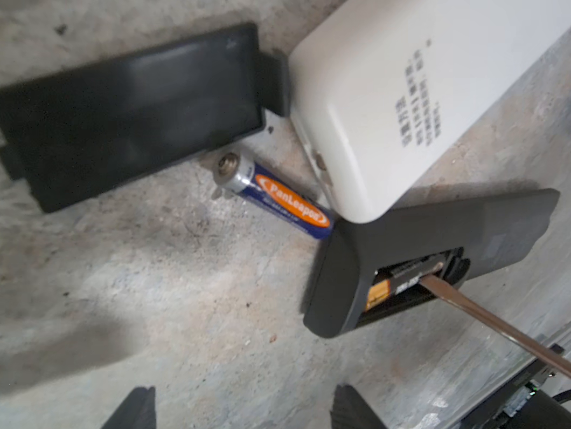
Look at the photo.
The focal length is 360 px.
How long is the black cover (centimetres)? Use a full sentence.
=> The overall length of the black cover works out to 5.7 centimetres.
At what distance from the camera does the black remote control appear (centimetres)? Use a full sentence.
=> Along the camera's viewing axis, the black remote control is 13.9 centimetres out.
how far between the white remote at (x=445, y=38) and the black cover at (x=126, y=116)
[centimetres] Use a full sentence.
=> The white remote and the black cover sit about 7.7 centimetres from each other.
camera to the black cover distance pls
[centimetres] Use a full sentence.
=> The distance between the lens and the black cover is 7.3 centimetres.
